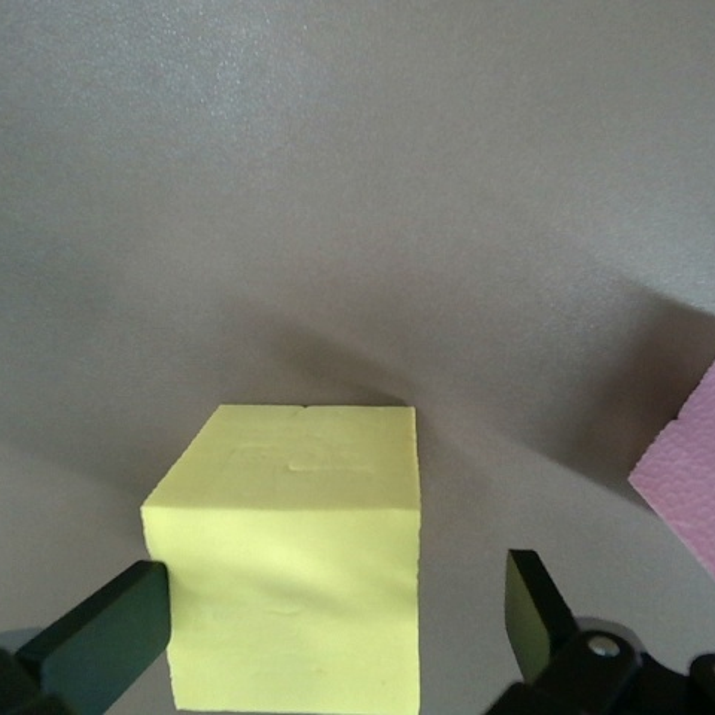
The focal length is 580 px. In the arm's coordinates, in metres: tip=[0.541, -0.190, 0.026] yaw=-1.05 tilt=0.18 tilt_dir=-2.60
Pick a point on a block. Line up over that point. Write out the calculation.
Block: pixel (283, 522)
Going straight down, the gripper lands at: (336, 582)
Gap right in the picture ≈ -0.009 m
Gap up in the picture ≈ 0.037 m
Picture right, in the arm's axes = (cos(yaw), sin(yaw)) = (cos(-1.05), sin(-1.05)) = (0.498, -0.867)
Picture up, in the arm's axes = (-sin(yaw), cos(yaw)) = (0.867, 0.498)
Move = gap right * picture right + gap up * picture up = -0.009 * (0.498, -0.867) + 0.037 * (0.867, 0.498) = (0.028, 0.026) m
New position = tip + move = (0.541, -0.190) + (0.028, 0.026) = (0.569, -0.164) m
Distance to move = sqrt(0.028^2 + 0.026^2) = 0.038 m
Lined up before moving (within 0.02 m)? 0.038 >= 0.02, so no
